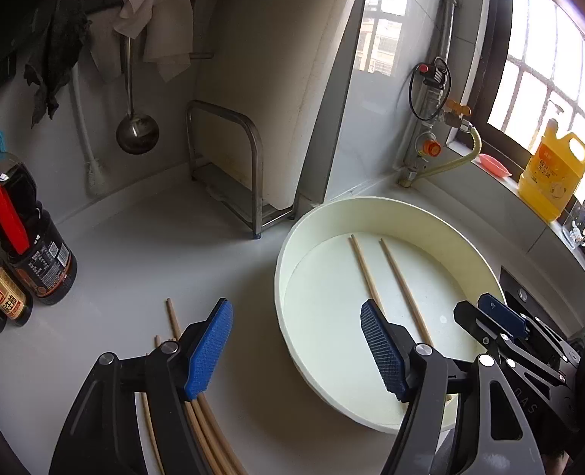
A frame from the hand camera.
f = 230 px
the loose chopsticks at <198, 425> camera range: 6.0 inches
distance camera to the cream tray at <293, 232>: 9.2 inches
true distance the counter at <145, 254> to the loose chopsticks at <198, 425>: 9.5 inches
